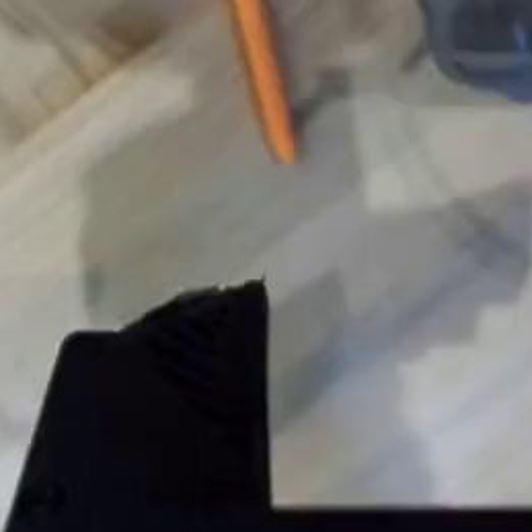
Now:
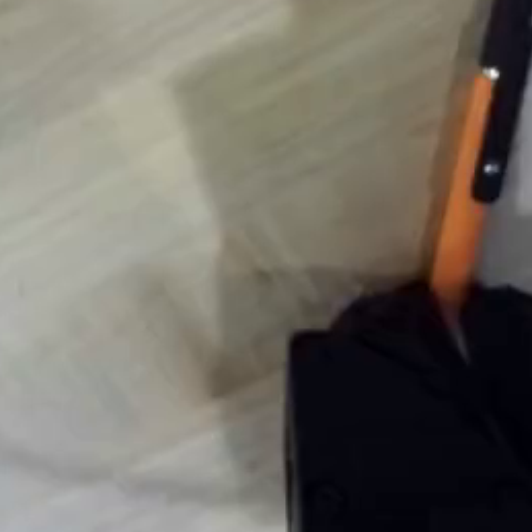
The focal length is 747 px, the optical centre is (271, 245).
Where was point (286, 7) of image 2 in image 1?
out of view
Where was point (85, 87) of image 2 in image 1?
out of view
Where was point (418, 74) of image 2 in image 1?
out of view
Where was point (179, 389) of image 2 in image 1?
out of view
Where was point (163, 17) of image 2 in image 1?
out of view
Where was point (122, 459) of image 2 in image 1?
out of view
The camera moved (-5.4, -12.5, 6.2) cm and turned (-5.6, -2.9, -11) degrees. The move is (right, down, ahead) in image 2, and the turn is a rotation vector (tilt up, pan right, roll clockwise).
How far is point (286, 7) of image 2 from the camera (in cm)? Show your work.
In image 1: out of view, so can't triangulate
Depth ≈ 18.1 cm
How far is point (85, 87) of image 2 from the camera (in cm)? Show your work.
In image 1: out of view, so can't triangulate
Depth ≈ 18.3 cm
